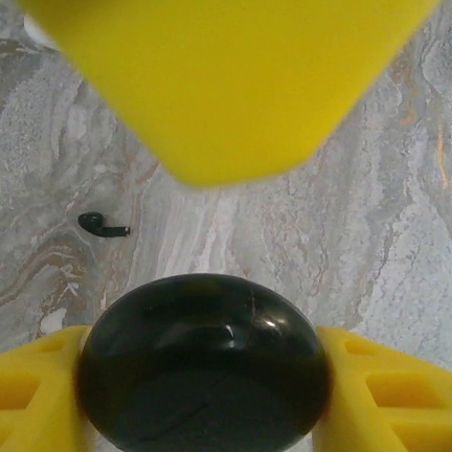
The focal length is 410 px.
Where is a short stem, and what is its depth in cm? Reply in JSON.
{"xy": [103, 226], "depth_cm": 26.3}
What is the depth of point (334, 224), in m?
0.230
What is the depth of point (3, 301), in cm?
27.5
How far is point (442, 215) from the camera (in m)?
0.218
